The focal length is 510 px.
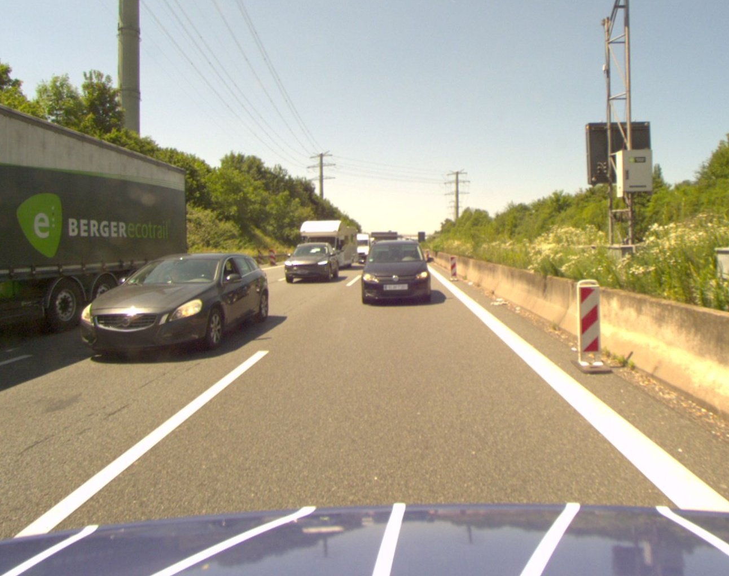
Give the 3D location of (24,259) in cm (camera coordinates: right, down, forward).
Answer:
(-563, -50, 903)

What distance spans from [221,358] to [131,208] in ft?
20.6

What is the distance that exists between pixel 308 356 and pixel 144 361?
87.1 inches

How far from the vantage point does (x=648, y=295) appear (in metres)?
5.71

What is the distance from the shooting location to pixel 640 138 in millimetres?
8640

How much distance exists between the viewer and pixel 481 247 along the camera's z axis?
20090mm

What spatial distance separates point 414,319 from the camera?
11.1m

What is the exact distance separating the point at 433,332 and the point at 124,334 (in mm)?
4994

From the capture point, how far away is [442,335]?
9060 millimetres

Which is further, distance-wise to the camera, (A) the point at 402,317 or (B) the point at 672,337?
(A) the point at 402,317

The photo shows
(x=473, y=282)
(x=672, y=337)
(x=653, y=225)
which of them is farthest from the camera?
(x=653, y=225)

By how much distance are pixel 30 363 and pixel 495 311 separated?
8716 millimetres

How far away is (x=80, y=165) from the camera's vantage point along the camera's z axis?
1053 cm

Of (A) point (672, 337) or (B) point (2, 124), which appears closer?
(A) point (672, 337)

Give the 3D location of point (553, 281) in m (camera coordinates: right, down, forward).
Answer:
(3.62, -0.13, 9.53)

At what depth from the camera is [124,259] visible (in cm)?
1221

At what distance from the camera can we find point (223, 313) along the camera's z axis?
8.32m

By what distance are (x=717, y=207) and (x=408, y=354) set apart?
43343 mm

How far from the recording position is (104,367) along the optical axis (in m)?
7.57

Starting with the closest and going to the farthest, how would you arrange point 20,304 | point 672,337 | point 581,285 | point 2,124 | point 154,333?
1. point 672,337
2. point 154,333
3. point 581,285
4. point 2,124
5. point 20,304

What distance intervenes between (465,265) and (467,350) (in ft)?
48.3

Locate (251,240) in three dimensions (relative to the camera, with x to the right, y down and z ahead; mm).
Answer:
(-12823, -5725, 60793)

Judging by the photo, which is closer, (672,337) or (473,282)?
(672,337)
